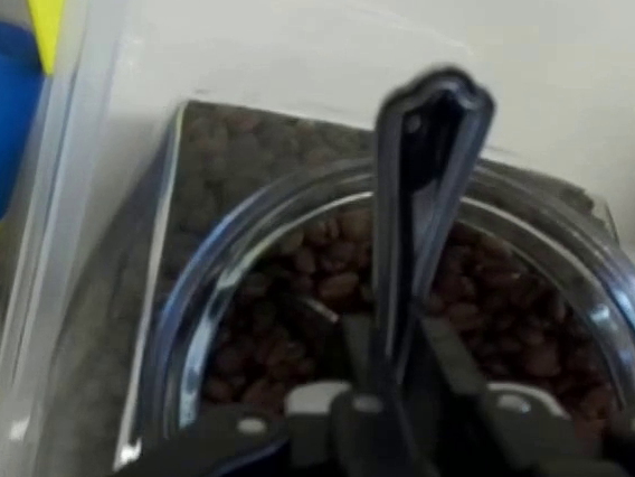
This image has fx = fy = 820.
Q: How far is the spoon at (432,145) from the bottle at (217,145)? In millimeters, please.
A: 82 mm.
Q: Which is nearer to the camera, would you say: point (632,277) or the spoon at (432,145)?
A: The spoon at (432,145).
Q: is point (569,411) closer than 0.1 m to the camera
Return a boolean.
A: False
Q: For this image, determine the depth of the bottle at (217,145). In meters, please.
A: 0.213 m.
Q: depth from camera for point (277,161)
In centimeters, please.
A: 21.0 cm.
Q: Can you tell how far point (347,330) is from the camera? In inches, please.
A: 6.3 in.
